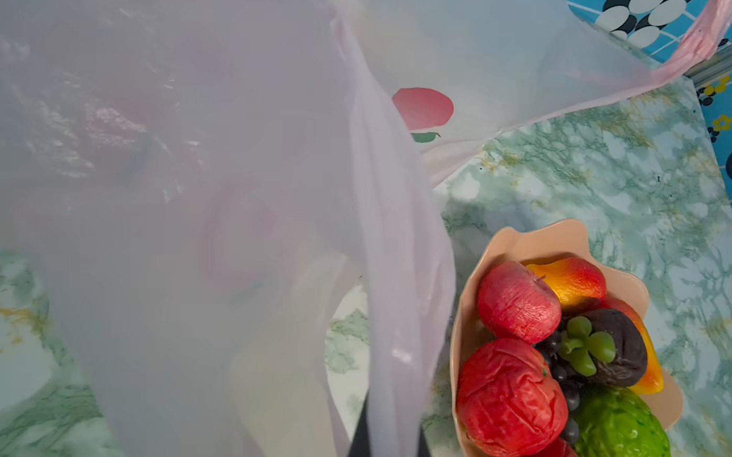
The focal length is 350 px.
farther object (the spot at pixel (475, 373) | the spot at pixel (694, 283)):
The spot at pixel (694, 283)
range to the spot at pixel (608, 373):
27.0 centimeters
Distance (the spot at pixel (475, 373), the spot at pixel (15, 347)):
27.5 centimeters
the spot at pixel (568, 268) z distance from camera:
31.2 centimeters
